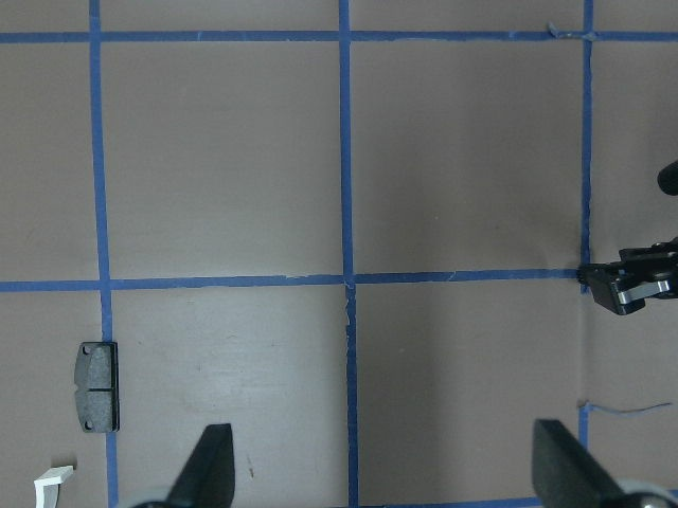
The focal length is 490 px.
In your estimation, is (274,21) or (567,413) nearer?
(274,21)

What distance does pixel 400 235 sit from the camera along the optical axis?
493mm

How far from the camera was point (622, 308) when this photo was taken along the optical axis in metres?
0.402

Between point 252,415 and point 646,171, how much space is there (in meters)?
0.472

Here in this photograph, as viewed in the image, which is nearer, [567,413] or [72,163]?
[72,163]

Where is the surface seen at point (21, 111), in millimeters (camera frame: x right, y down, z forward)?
(-307, -139, 469)

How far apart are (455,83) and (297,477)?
42.8 centimetres

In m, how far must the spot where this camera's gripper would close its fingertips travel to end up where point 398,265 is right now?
0.341

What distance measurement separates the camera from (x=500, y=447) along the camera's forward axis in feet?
1.670

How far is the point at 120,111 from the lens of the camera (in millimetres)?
474

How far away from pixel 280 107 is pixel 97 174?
0.188m

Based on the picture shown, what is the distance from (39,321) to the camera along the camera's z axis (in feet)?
1.576

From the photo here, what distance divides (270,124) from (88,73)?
180mm

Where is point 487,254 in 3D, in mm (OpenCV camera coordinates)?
(148, -1, 498)

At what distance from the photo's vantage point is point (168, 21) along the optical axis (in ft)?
1.546

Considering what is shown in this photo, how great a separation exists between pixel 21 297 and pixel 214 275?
0.188 metres

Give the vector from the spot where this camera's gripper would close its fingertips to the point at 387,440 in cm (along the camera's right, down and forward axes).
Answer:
(3.4, 13.2, 34.2)

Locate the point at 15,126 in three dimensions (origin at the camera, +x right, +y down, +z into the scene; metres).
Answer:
(-0.313, -0.125, 0.470)

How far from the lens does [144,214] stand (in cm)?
48.0

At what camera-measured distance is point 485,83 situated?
0.489 metres

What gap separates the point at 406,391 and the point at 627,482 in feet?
0.849

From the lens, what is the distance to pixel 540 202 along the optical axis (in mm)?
498

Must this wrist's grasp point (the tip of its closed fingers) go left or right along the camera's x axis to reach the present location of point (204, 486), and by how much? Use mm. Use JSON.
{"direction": "left", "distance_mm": 45}

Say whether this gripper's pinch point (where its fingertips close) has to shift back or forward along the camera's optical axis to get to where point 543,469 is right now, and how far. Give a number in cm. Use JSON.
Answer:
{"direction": "back", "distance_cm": 2.3}
